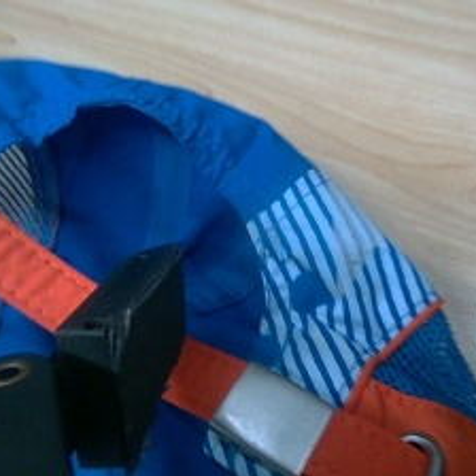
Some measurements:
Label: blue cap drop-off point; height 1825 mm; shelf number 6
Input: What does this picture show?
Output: A blue cap with striped panels and an orange strap with a metal buckle lies on a light wooden surface, with black gripper fingers in front of it.
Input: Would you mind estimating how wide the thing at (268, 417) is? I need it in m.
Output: The thing at (268, 417): about 0.019 m.
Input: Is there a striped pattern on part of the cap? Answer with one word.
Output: Yes
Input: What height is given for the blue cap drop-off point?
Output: The height given for the blue cap drop-off point is 1825 mm.
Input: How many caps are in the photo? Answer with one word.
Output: One
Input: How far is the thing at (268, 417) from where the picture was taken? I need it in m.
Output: 0.089 m, roughly.
